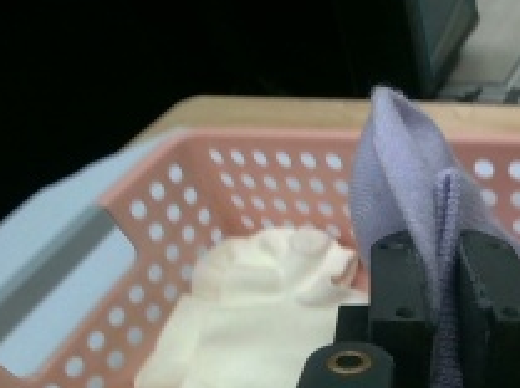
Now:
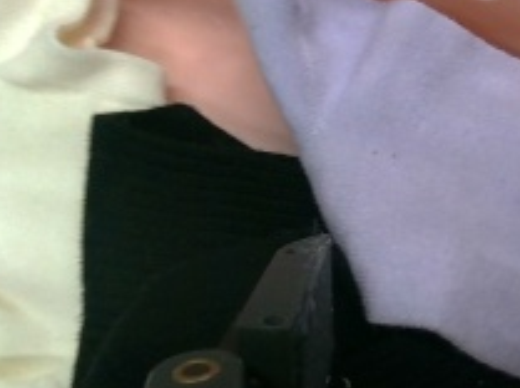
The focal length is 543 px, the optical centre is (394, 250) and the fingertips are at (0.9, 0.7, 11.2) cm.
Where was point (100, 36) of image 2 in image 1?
[348, 281]
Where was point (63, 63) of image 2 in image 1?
[329, 294]
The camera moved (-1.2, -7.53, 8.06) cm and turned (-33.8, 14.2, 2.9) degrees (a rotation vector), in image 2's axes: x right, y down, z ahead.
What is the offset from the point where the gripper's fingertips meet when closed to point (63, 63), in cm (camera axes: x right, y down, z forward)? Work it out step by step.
Same point in image 1: (329, 294)
Lens distortion: small
Corrected for the turn = (329, 294) rotated by (33.8, -14.2, -2.9) degrees = (154, -56)
Shift in y = -56 - 63 = -119 px
Pixels from centre = -56 - 250 = -306 px
Depth = (focal length * move down - pixels from centre * move ahead) / shift = (543 * (-7.53) - (-306) * 8.06) / (-119) = (-4088.79 - (-2466.36)) / (-119) = -1622.43 / (-119) = 13.6 cm
Right of the camera = (x - centre x) * depth / focal length = (63 - 394) * 13.6 / 543 = -8.3 cm
Down from the camera = (y - centre y) * depth / focal length = (63 - 250) * 13.6 / 543 = -4.7 cm
From the fingertips = (right, down, depth) - fingertips = (-8.3, -4.7, 13.6) - (0.9, 0.7, 11.2) = (-9.2, -5.4, 2.4) cm
Would the fingertips close on that exact spot? no
